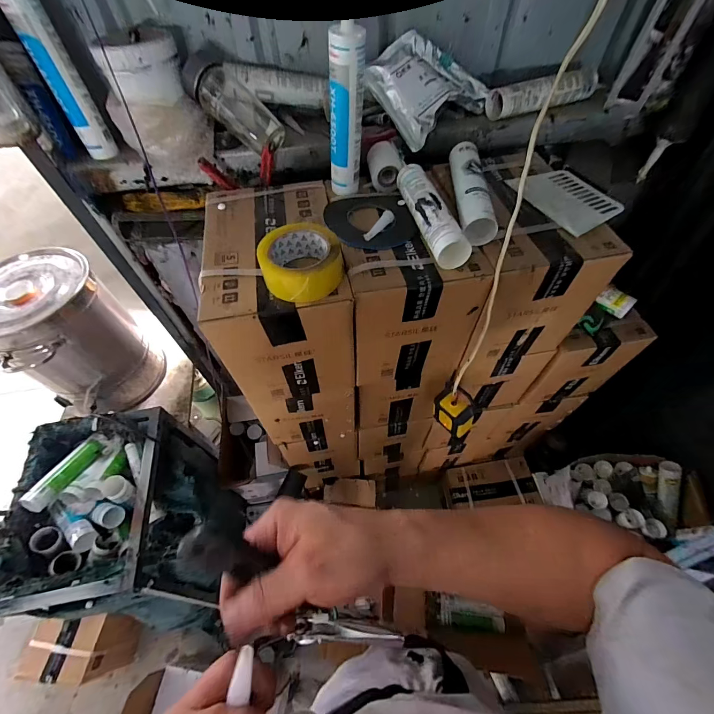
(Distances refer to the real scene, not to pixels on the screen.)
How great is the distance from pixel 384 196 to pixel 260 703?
0.64 meters

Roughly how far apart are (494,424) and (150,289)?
1.01 metres

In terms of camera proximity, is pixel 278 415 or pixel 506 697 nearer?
pixel 278 415

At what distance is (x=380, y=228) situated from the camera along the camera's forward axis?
531mm

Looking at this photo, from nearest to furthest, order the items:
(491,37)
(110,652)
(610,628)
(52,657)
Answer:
1. (610,628)
2. (491,37)
3. (52,657)
4. (110,652)

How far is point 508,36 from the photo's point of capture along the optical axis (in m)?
0.64

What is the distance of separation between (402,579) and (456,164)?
60.1 centimetres

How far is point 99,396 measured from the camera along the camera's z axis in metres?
0.99

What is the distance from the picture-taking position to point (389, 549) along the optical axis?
243mm

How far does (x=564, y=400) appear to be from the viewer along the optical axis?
907mm

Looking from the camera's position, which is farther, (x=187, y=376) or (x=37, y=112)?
(x=187, y=376)

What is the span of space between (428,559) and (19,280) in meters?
1.11

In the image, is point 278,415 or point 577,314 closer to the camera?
point 577,314

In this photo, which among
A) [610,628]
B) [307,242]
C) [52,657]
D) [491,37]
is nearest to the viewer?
[610,628]

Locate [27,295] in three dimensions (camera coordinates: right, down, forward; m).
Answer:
(-0.787, -0.148, 0.810)

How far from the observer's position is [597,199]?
55.4 cm

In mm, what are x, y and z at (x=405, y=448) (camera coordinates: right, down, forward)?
(174, 330, 1218)

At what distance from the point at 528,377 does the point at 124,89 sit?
911 millimetres

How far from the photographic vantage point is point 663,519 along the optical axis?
3.214 feet

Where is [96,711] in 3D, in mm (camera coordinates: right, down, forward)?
(-912, 1242, 1188)

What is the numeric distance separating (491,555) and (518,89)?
0.75 meters

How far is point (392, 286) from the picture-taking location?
1.547 ft

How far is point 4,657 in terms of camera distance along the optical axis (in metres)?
1.24
